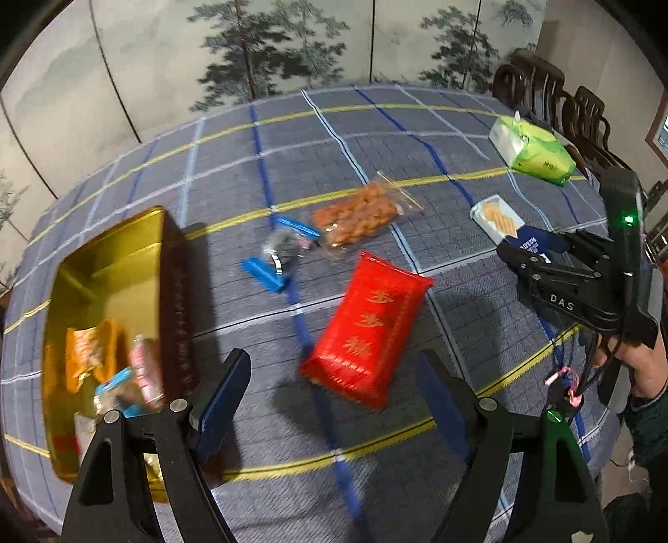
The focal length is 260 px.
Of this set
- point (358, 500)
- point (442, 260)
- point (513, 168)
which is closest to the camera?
point (358, 500)

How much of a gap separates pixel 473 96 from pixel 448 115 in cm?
23.2

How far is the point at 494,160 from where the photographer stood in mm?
295

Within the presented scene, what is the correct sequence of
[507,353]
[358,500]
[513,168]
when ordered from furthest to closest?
[513,168]
[507,353]
[358,500]

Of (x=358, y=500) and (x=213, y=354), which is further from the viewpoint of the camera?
(x=213, y=354)

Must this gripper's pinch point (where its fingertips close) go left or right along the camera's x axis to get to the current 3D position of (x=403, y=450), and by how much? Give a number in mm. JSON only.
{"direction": "right", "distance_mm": 47}

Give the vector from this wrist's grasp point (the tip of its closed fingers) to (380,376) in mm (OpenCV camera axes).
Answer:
(31, 25, 26)

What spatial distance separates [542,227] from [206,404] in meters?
0.351

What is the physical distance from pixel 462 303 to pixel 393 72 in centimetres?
111.4

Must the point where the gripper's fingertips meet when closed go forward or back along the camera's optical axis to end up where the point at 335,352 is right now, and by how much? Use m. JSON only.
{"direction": "forward", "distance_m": 0.032}

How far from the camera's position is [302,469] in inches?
5.26

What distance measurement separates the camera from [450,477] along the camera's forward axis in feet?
0.415

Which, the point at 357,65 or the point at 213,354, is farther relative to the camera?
the point at 357,65

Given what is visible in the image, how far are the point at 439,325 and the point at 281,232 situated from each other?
0.144 m

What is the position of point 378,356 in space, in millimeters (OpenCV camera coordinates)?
(30, 47, 161)

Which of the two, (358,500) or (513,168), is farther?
(513,168)

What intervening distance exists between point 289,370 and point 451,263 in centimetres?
16.0

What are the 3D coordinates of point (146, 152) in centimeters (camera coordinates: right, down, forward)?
(-34.8, -24.5, 33.9)

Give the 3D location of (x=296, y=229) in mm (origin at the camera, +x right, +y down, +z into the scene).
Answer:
(-30, -45, 207)

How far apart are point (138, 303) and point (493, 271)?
33.6 centimetres

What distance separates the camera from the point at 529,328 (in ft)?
0.578

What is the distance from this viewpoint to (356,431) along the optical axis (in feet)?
0.486

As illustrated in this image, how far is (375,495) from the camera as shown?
124mm

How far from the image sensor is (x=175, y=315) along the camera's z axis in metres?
0.159

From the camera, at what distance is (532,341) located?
17.0 centimetres

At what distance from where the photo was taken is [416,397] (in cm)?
15.8

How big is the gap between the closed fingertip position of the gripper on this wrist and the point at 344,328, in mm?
40
